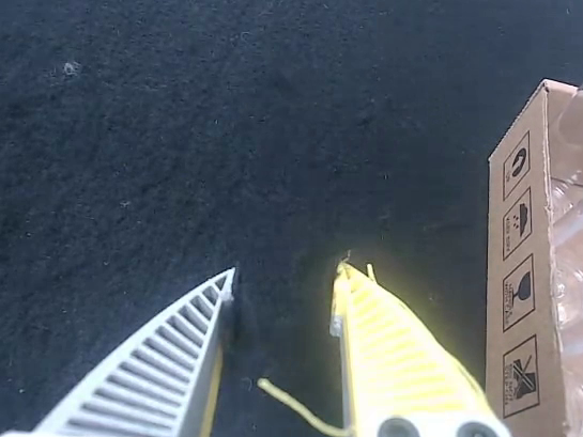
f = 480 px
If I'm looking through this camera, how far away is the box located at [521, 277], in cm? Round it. I'd say 16 cm.
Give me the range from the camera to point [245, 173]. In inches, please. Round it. 8 in from the camera.
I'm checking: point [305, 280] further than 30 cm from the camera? Nope
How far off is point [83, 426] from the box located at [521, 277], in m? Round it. Roughly 0.13 m in a straight line.
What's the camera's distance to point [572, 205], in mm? The camera is 202 mm from point [572, 205].
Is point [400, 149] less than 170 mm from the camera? Nope
